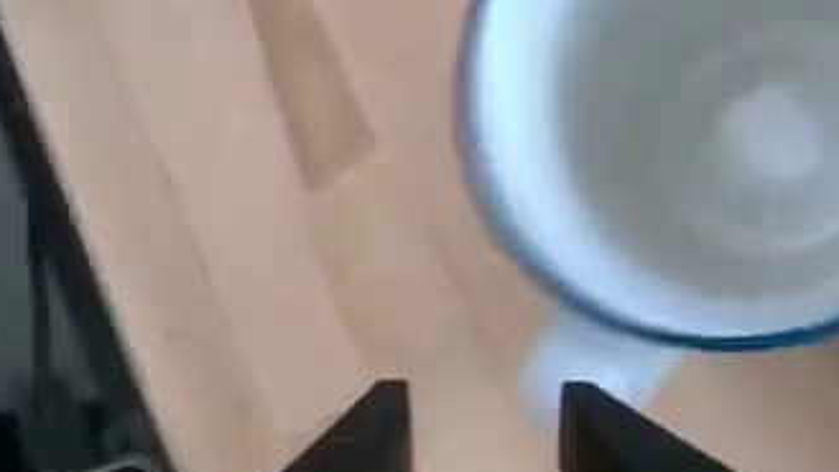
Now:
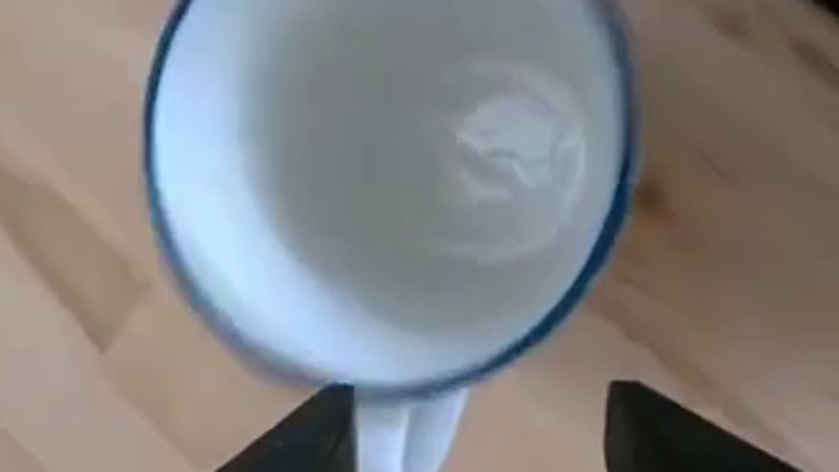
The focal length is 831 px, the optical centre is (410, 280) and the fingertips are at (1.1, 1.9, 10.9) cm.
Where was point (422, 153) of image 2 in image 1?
[696, 118]
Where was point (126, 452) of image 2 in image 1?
[293, 299]
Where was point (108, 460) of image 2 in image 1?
[276, 304]
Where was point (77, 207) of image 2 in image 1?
[336, 54]
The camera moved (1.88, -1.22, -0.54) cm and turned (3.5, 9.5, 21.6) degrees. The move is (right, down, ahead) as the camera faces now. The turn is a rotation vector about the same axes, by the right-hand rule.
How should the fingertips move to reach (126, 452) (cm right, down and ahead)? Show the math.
In image 1: (293, 299)
Lens distortion: small
Corrected for the turn = (293, 299) rotated by (-3.5, -9.5, -21.6) degrees = (176, 420)
Parallax in x = 176 - 126 = 50 px
Pixels from centre = 176 - 410 = -234 px
Depth = (focal length * move right - pixels from centre * move ahead) / parallax = (831 * 1.88 - (-234) * (-0.54)) / 50 = (1562.28 - 126.36) / 50 = 1435.92 / 50 = 28.7 cm
Right of the camera = (x - centre x) * depth / focal length = (126 - 410) * 28.7 / 831 = -9.8 cm
Down from the camera = (y - centre y) * depth / focal length = (452 - 280) * 28.7 / 831 = 5.9 cm
From the fingertips = (right, down, depth) - fingertips = (-9.8, 5.9, 28.7) - (1.1, 1.9, 10.9) = (-10.9, 4.0, 17.8) cm
Would the fingertips close on that exact spot? no
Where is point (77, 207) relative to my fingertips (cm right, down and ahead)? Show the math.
In image 1: (336, 54)
Lens distortion: small
Corrected for the turn = (336, 54) rotated by (-3.5, -9.5, -21.6) degrees = (127, 169)
Parallax in x = 127 - 77 = 50 px
Pixels from centre = 127 - 410 = -283 px
Depth = (focal length * move right - pixels from centre * move ahead) / parallax = (831 * 1.88 - (-283) * (-0.54)) / 50 = (1562.28 - 152.82) / 50 = 1409.46 / 50 = 28.2 cm
Right of the camera = (x - centre x) * depth / focal length = (77 - 410) * 28.2 / 831 = -11.3 cm
Down from the camera = (y - centre y) * depth / focal length = (207 - 280) * 28.2 / 831 = -2.5 cm
From the fingertips = (right, down, depth) - fingertips = (-11.3, -2.5, 28.2) - (1.1, 1.9, 10.9) = (-12.4, -4.4, 17.3) cm
Would the fingertips close on that exact spot? no
